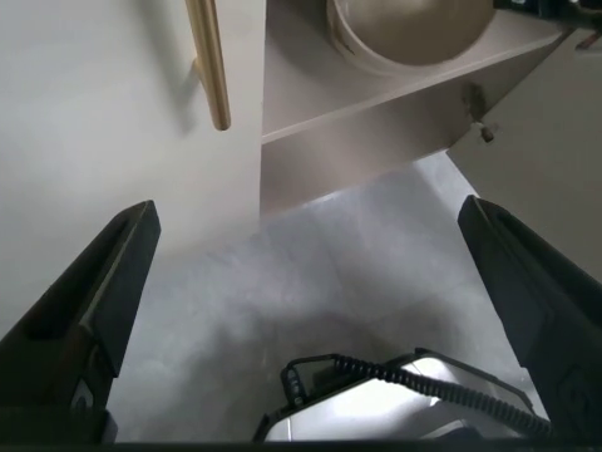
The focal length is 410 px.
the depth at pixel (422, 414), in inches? It's 20.9 inches away.
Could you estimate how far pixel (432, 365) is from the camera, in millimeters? About 549 millimeters from the camera.
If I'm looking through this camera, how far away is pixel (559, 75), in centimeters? Maybe 51.7 centimeters.
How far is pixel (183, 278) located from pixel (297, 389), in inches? 12.5 inches
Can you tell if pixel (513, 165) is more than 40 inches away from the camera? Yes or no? No
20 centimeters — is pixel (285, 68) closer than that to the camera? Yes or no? No
